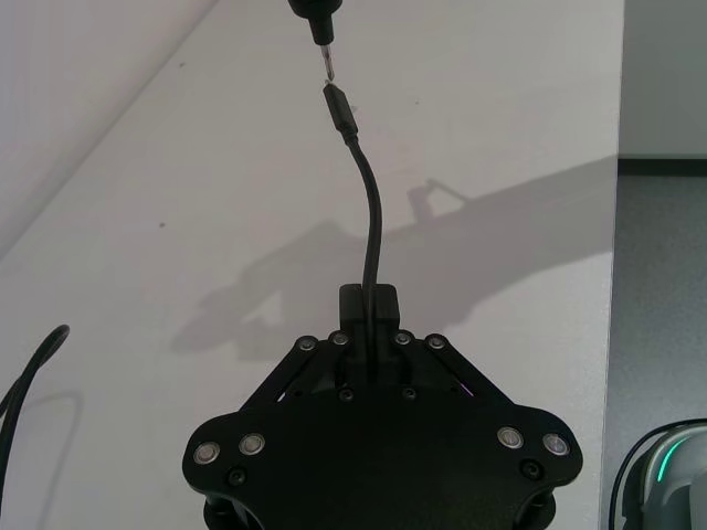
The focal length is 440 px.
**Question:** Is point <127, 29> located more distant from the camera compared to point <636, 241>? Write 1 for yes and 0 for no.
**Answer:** 0

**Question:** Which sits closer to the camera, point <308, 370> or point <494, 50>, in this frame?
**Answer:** Point <308, 370>

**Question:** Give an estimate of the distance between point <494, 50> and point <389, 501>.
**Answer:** About 17.3 inches

